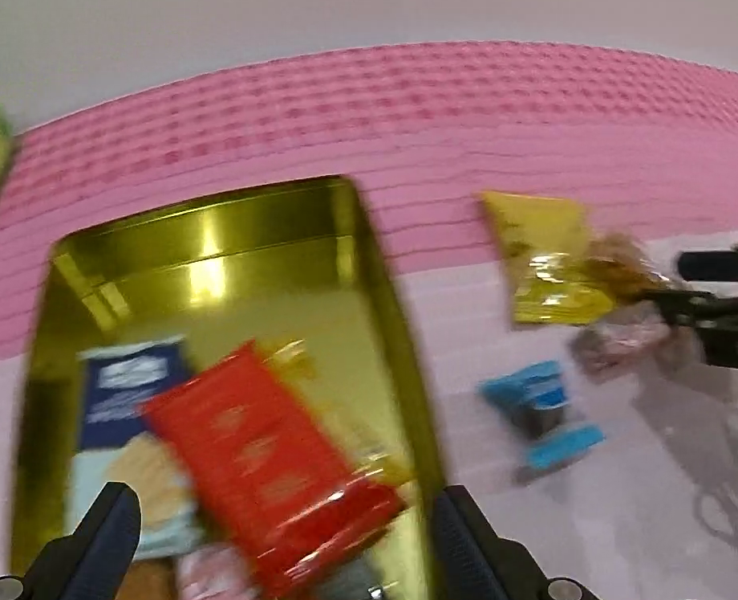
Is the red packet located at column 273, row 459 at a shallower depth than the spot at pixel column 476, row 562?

no

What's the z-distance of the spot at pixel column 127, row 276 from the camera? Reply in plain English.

Somewhere near 0.272 metres.

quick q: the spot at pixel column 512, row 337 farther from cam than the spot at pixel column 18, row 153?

no

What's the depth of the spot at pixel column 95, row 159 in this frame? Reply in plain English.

Maybe 0.360 metres.

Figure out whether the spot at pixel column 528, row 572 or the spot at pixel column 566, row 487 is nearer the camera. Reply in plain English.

Looks like the spot at pixel column 528, row 572.

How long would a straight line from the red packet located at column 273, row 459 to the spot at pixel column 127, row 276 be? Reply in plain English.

Roughly 0.165 metres in a straight line.

